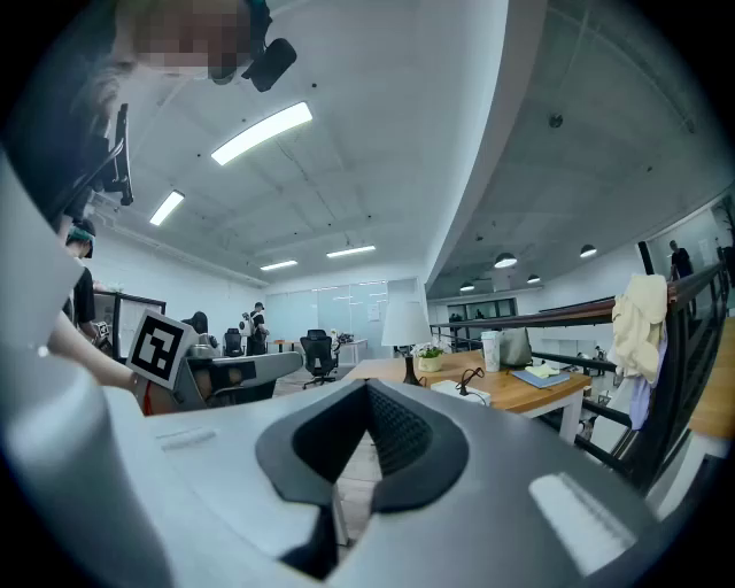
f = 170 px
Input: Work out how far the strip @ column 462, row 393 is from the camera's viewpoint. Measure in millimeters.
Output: 476 mm
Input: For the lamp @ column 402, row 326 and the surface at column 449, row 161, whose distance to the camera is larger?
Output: the surface at column 449, row 161
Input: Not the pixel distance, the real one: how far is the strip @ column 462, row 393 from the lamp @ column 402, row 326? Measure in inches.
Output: 12 in
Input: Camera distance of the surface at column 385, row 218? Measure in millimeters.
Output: 3896 mm
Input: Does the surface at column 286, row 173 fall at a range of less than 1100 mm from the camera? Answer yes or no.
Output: no
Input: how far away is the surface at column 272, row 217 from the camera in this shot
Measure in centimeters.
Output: 357 cm
